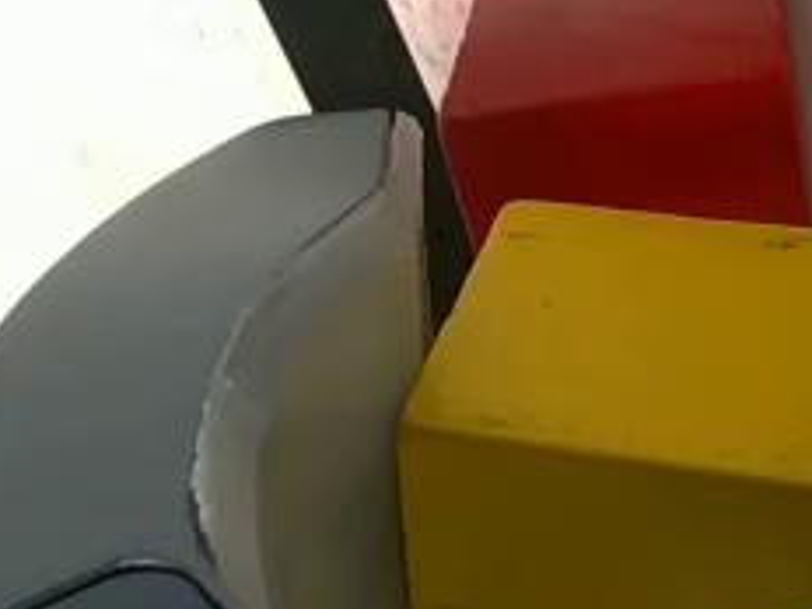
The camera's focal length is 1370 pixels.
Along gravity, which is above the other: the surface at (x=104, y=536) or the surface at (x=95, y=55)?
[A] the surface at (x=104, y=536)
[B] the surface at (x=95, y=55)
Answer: A
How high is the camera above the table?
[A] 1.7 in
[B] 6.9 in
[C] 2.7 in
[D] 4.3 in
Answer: B
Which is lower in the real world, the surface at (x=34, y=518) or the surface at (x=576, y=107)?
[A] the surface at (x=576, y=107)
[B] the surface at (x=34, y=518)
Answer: A
